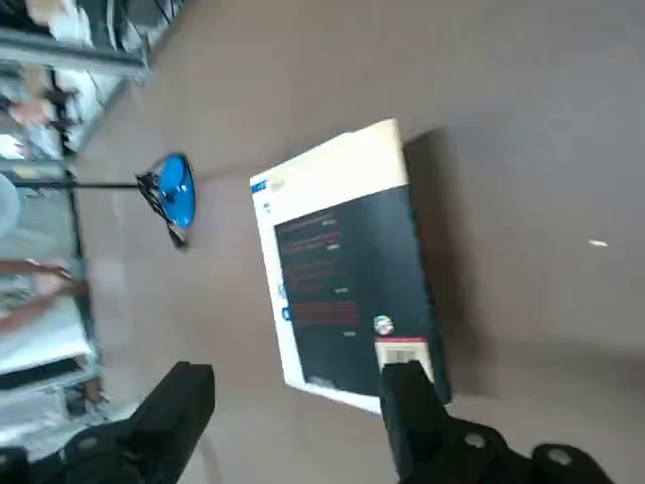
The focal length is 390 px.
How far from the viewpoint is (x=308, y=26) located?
0.41 meters

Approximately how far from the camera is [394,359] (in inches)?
11.66

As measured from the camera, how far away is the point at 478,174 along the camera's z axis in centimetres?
28.3

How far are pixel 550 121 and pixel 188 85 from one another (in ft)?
1.94

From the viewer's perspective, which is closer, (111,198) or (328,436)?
(328,436)

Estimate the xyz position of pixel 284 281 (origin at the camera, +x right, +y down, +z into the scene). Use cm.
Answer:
(-4.1, 3.6, 39.7)

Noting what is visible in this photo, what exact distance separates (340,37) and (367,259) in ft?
0.73

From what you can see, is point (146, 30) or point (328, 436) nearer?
point (328, 436)

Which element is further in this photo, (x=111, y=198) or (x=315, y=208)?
(x=111, y=198)

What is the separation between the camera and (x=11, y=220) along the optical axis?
21.90 inches

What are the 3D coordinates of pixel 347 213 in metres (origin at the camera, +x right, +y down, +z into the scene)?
(0.017, -0.026, 0.314)

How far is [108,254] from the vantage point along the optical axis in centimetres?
138.1

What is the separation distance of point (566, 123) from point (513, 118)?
33 millimetres

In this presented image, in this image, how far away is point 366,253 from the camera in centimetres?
30.4

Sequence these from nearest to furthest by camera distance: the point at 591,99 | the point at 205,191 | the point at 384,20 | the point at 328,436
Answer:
1. the point at 591,99
2. the point at 384,20
3. the point at 328,436
4. the point at 205,191

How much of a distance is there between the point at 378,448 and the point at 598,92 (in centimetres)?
36.4

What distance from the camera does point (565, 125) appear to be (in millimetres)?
236

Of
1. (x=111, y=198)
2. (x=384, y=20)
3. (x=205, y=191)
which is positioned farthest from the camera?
(x=111, y=198)

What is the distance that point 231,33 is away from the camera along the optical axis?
0.53 m

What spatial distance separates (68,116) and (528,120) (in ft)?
6.42

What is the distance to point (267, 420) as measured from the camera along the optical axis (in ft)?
1.93

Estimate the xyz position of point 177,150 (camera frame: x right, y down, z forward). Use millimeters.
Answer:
(-279, -180, 734)

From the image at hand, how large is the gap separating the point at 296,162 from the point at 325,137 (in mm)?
59
